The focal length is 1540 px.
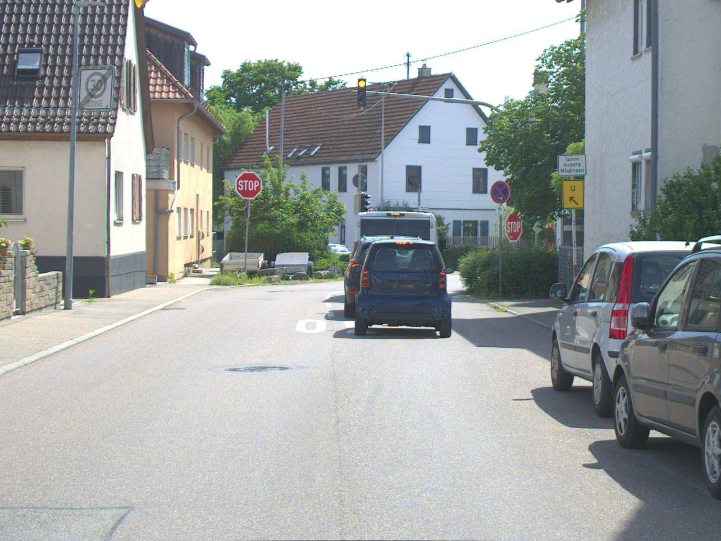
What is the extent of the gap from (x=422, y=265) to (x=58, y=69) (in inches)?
663

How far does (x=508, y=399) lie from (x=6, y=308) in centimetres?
1252

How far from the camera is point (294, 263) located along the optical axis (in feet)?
181

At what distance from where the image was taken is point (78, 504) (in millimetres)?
8857

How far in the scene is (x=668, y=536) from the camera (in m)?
8.13

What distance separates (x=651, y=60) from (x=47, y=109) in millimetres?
15839

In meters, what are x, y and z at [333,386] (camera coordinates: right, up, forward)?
(-0.28, -1.18, 15.80)

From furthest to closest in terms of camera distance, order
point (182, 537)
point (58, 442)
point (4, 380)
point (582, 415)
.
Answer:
point (4, 380) > point (582, 415) > point (58, 442) > point (182, 537)

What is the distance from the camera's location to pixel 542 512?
8.72m

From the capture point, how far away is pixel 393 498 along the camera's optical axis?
29.7 ft

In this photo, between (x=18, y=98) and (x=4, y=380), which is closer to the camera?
(x=4, y=380)

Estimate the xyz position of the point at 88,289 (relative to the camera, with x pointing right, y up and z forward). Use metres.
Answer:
(-6.51, -0.46, 37.02)

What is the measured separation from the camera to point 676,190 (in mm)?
24486

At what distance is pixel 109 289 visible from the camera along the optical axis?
36388 mm

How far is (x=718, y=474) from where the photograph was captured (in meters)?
9.38

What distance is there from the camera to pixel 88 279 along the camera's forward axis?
37.0 meters

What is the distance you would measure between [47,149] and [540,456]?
1093 inches

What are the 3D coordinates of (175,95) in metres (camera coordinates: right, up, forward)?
(-6.24, 5.86, 52.19)

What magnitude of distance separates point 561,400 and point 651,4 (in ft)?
48.4

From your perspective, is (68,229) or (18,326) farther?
(68,229)

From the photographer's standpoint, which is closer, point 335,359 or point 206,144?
point 335,359

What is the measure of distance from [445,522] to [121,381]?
335 inches

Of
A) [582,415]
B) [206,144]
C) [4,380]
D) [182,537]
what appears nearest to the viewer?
[182,537]
